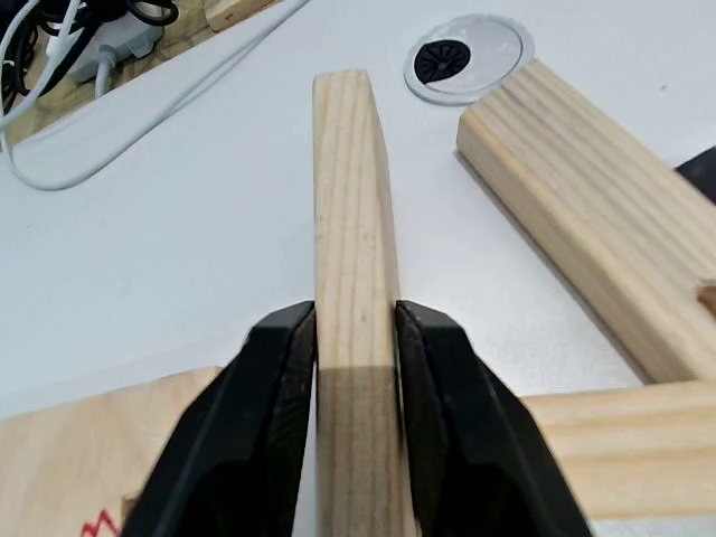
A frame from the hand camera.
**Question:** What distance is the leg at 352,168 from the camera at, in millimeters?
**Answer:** 108 mm

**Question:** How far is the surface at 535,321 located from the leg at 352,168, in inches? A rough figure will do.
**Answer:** 3 in

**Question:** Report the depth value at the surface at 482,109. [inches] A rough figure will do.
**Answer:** 5 in

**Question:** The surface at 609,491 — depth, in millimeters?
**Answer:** 76 mm

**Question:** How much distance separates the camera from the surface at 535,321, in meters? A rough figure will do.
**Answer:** 0.11 m

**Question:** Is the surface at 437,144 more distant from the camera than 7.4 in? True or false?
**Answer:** false

